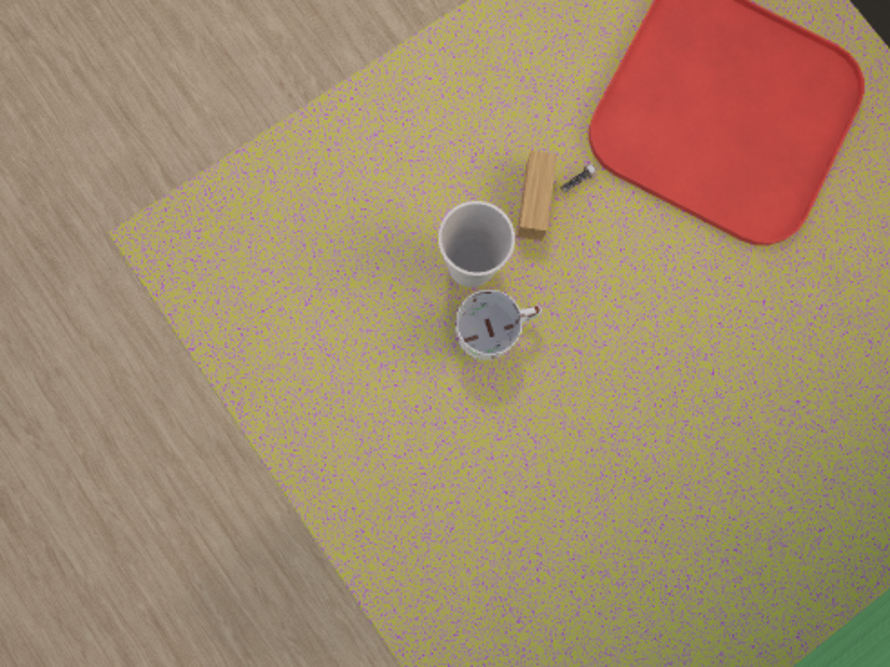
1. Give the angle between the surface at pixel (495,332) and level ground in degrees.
0 deg.
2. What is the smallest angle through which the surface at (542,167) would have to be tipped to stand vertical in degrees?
90 deg.
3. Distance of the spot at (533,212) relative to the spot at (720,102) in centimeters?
29 cm.
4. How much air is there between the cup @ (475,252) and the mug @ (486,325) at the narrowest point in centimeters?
1 cm.
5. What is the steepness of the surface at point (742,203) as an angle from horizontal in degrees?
0 deg.
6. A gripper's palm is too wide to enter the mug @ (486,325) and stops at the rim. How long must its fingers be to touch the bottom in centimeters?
6 cm.
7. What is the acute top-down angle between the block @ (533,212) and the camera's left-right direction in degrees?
82 deg.
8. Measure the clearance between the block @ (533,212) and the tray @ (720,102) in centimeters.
5 cm.
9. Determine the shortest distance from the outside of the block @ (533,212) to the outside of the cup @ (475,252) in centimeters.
3 cm.
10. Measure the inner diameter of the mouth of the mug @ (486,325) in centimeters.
7 cm.
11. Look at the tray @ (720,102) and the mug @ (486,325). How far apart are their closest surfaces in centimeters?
20 cm.
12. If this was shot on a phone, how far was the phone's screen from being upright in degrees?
81 deg.
